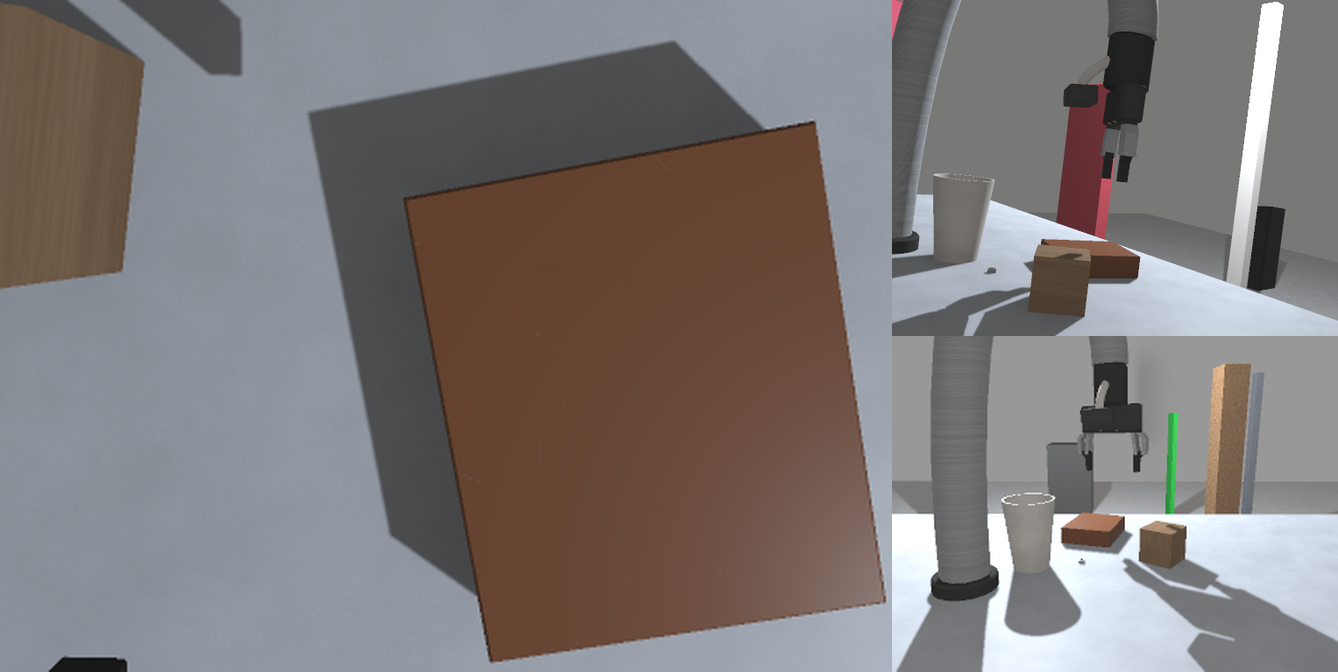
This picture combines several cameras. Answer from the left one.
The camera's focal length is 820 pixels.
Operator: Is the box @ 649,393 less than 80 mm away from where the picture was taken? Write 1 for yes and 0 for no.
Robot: 0
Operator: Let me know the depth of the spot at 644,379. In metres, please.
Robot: 0.195 m from the camera.
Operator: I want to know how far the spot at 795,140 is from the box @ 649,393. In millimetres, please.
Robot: Looks like 67 mm.
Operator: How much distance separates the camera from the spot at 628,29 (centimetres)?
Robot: 21.3 cm from the camera.
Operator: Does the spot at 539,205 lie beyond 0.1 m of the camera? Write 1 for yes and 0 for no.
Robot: 1
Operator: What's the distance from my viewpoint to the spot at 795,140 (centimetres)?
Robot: Roughly 18.5 cm from the viewpoint.
